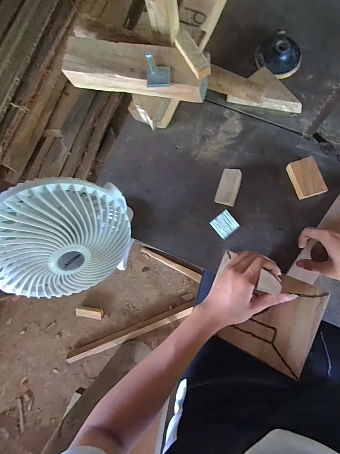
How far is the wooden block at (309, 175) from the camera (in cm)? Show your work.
Endpoints: (298, 159), (314, 196)
True size ≈ 7.6 cm
Size in pixels = √((314 − 298)² + (196 − 159)²) = 40 px
Focal length ≈ 220 px
Distance = focal length × true size / size in pixels = 220 × 7.6 / 40 = 41.8 cm
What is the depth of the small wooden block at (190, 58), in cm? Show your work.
Endpoints: (178, 31), (208, 76)
True size ≈ 8.7 cm
Size in pixels = √((208 − 178)² + (76 − 31)²) = 54 px
Distance = focal length × true size / size in pixels = 220 × 8.7 / 54 = 35.4 cm
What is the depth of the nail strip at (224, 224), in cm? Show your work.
Endpoints: (216, 215), (231, 234)
True size ≈ 4.6 cm
Size in pixels = √((231 − 216)² + (234 − 215)²) = 24 px
Distance = focal length × true size / size in pixels = 220 × 4.6 / 24 = 42.2 cm
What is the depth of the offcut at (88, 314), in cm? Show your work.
Endpoints: (75, 310), (104, 315)
True size ≈ 14.6 cm
Size in pixels = √((104 − 75)² + (315 − 310)²) = 29 px
Distance = focal length × true size / size in pixels = 220 × 14.6 / 29 = 110.8 cm
